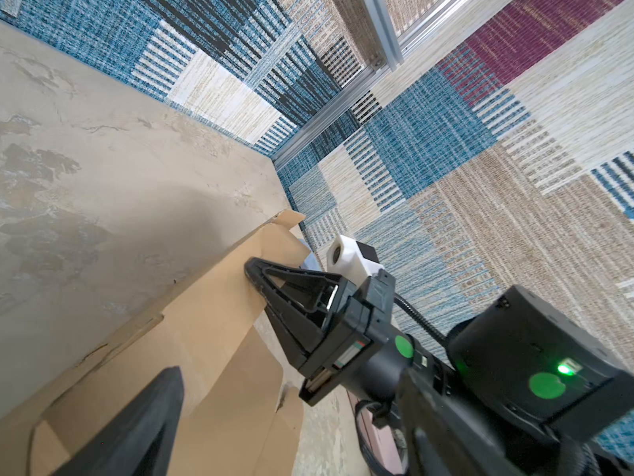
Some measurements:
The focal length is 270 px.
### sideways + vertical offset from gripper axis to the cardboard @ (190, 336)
left by 2.2 inches, down by 1.3 inches

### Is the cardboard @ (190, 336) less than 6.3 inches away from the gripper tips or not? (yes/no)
yes

